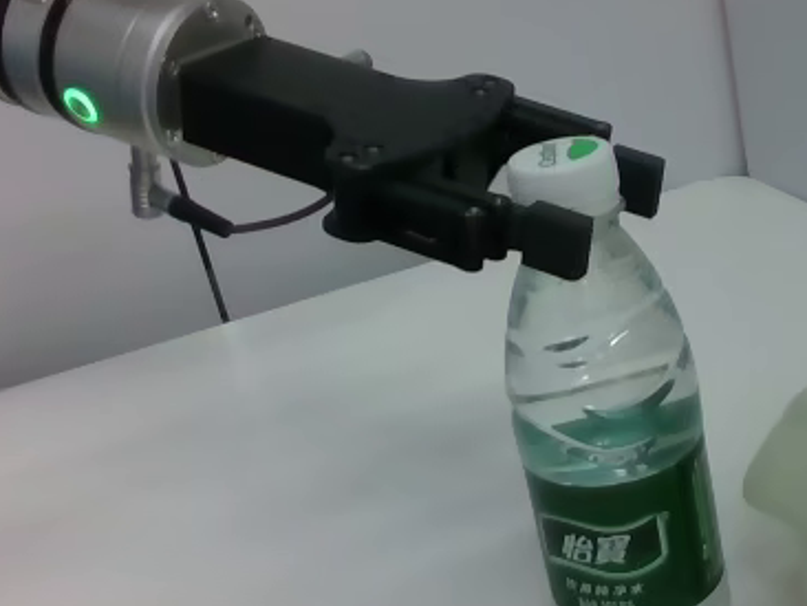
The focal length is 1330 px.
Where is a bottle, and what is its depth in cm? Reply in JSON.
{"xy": [603, 384], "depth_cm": 39.5}
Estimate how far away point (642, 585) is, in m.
0.417
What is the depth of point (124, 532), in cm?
59.5
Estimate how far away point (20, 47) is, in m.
0.421
